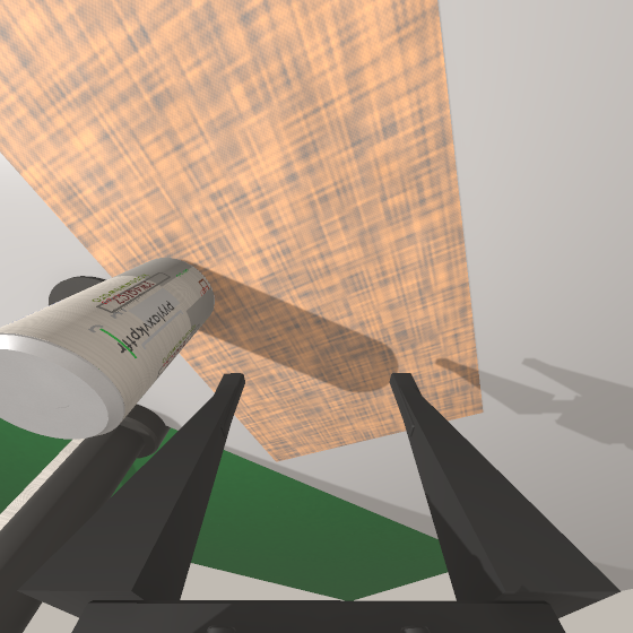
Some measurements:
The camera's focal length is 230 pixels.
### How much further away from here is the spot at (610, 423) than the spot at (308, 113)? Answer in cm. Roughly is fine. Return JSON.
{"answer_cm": 15}

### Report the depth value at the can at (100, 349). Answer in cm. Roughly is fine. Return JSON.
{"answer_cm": 11}

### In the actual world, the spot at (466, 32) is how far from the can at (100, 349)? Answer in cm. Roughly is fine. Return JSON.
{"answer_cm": 26}

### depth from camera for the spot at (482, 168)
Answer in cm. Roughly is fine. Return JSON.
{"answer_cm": 16}

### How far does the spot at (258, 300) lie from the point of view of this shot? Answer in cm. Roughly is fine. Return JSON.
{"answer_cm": 22}

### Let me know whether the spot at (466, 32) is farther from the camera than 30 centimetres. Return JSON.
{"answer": false}

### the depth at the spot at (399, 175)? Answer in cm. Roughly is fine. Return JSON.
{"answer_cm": 17}

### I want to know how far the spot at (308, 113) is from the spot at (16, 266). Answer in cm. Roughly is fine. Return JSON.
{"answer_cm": 27}

